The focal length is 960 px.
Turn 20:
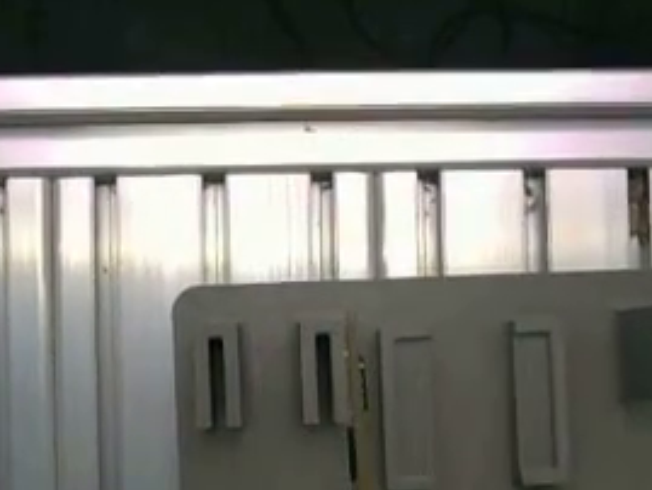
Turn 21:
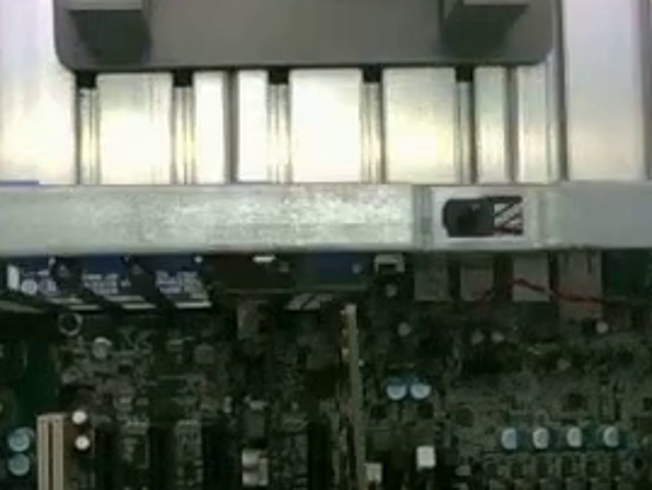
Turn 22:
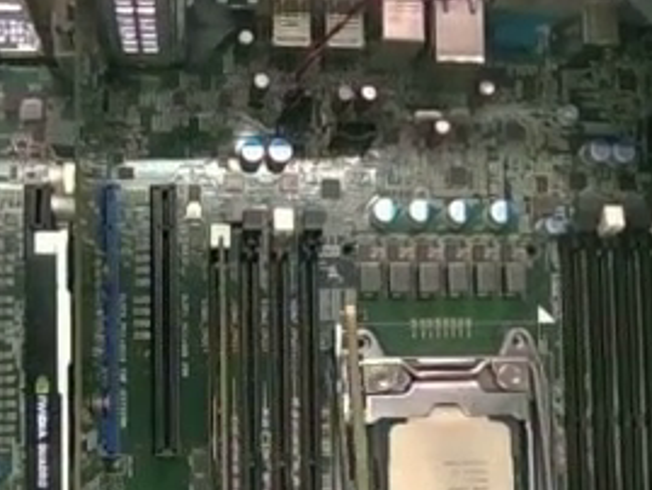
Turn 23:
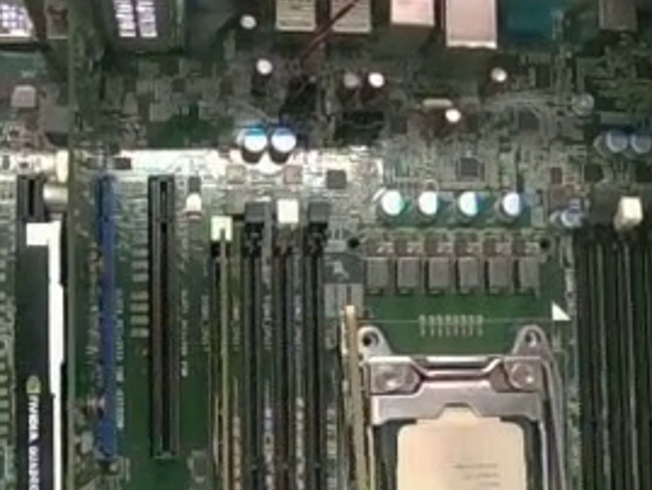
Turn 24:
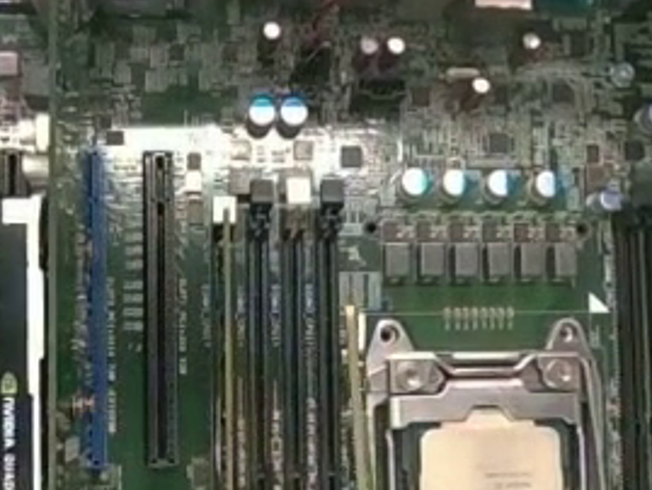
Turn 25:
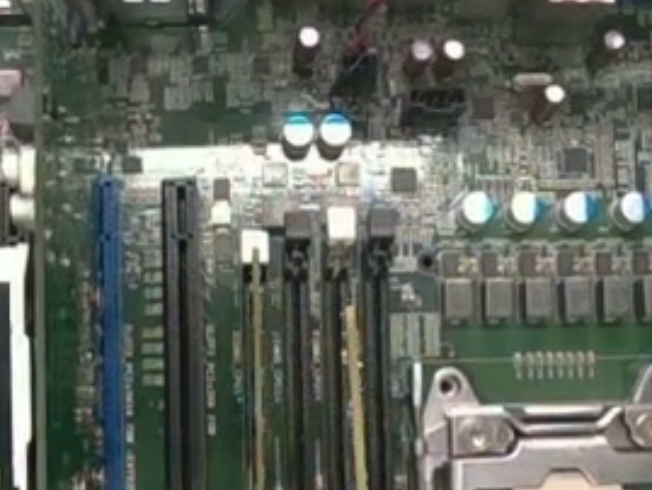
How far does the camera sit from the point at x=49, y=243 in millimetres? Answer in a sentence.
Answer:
From the lens, the point at x=49, y=243 is about 177 millimetres away.
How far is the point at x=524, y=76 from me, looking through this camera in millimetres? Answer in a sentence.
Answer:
In camera coordinates, the point at x=524, y=76 has a depth of 258 millimetres.
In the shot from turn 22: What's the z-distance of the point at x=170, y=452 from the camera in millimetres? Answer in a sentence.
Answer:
From where the picture was taken, the point at x=170, y=452 is about 311 millimetres away.
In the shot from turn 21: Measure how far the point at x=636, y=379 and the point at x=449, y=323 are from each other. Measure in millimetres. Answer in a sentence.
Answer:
From the point at x=636, y=379 to the point at x=449, y=323 it is 81 millimetres.
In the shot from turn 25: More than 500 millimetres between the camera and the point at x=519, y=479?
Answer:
No
